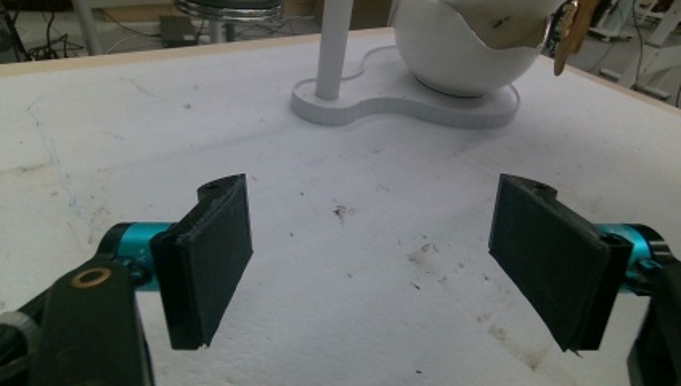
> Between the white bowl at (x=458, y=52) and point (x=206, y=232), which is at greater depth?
The white bowl at (x=458, y=52) is further.
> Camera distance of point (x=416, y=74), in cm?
It's roughly 33.7 cm from the lens.
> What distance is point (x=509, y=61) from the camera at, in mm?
About 287 mm from the camera.
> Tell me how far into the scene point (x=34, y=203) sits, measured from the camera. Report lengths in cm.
17.7 cm, roughly.
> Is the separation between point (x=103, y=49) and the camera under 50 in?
no
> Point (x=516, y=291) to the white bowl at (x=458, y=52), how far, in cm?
It's about 19.9 cm.
